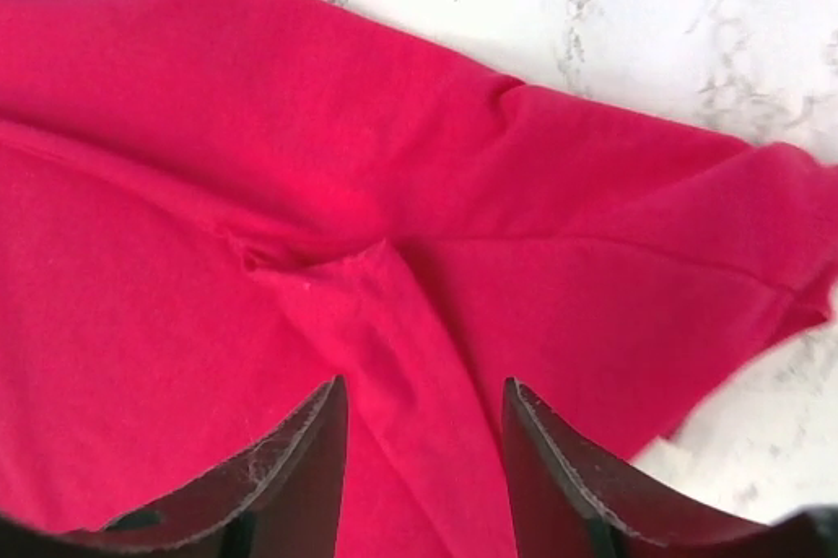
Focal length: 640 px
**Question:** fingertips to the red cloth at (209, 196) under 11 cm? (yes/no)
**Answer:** No.

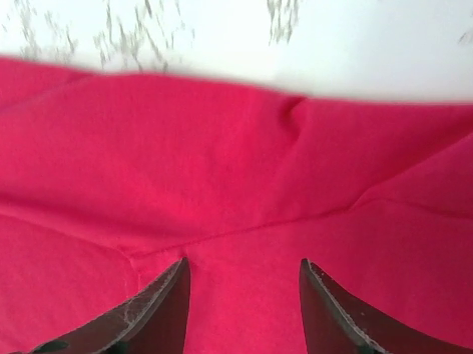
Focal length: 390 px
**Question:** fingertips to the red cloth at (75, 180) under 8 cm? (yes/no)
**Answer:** No.

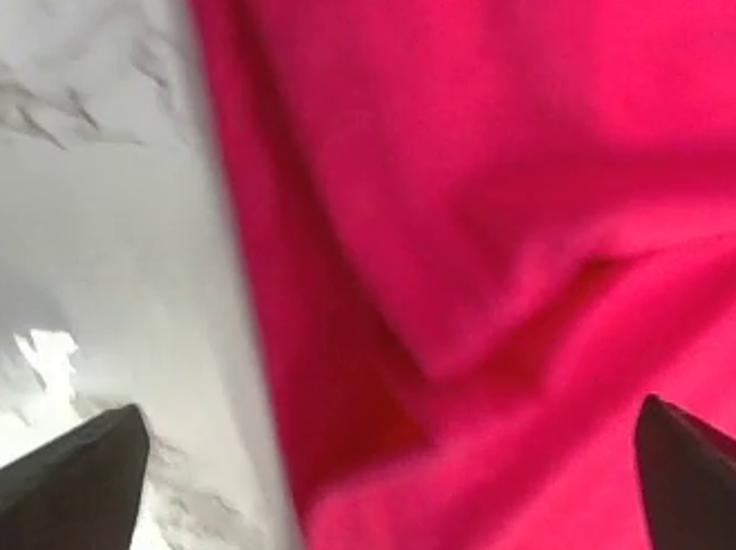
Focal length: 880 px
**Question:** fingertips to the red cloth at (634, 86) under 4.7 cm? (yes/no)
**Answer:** No.

